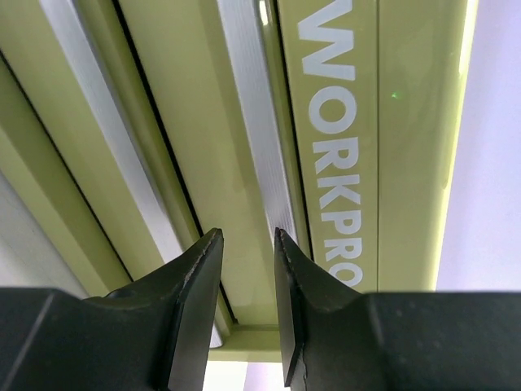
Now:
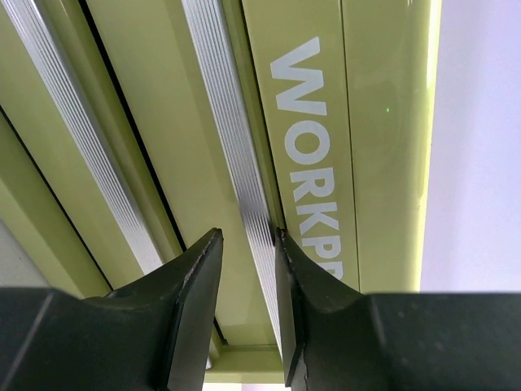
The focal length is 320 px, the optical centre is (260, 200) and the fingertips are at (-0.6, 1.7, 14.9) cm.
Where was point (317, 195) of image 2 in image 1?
[340, 166]
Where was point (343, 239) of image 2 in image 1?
[364, 214]
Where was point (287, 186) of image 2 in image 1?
[309, 158]
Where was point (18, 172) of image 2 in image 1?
[31, 142]
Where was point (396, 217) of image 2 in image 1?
[420, 193]
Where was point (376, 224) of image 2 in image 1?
[399, 199]
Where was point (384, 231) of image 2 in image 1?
[407, 207]
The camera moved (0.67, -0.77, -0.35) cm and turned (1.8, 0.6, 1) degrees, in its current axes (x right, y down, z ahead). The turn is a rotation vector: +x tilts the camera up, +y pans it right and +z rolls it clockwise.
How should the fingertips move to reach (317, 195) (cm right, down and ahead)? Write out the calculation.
Same point in image 1: (340, 166)
Lens distortion: small
Without the rotation = (340, 166) rotated by (-1.8, -0.6, -1) degrees = (336, 175)
Shift in y = 175 - 195 = -20 px
Pixels from centre = 175 - 200 = -25 px
Depth = (focal length × move down - pixels from centre × move ahead) / shift = (320 × (-0.77) - (-25) × (-0.35)) / (-20) = (-246.4 - 8.75) / (-20) = -255.15 / (-20) = 12.8 cm
Right of the camera = (x - centre x) × depth / focal length = (317 - 260) × 12.8 / 320 = 2.3 cm
Down from the camera = (y - centre y) × depth / focal length = (195 - 200) × 12.8 / 320 = -0.2 cm
Offset = (right, down, depth) - fingertips = (2.3, -0.2, 12.8) - (-0.6, 1.7, 14.9) = (2.9, -1.9, -2.1) cm
Between the fingers? no
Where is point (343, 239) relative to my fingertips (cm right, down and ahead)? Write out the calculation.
Same point in image 1: (364, 214)
Lens distortion: small
Without the rotation = (364, 214) rotated by (-1.8, -0.6, -1) degrees = (361, 222)
Shift in x = 361 - 343 = 18 px
Pixels from centre = 361 - 260 = 101 px
Depth = (focal length × move right - pixels from centre × move ahead) / shift = (320 × 0.67 - 101 × (-0.35)) / 18 = (214.4 - (-35.35)) / 18 = 249.75 / 18 = 13.9 cm
Right of the camera = (x - centre x) × depth / focal length = (343 - 260) × 13.9 / 320 = 3.6 cm
Down from the camera = (y - centre y) × depth / focal length = (239 - 200) × 13.9 / 320 = 1.7 cm
Offset = (right, down, depth) - fingertips = (3.6, 1.7, 13.9) - (-0.6, 1.7, 14.9) = (4.2, 0.0, -1.0) cm
Between the fingers? maybe
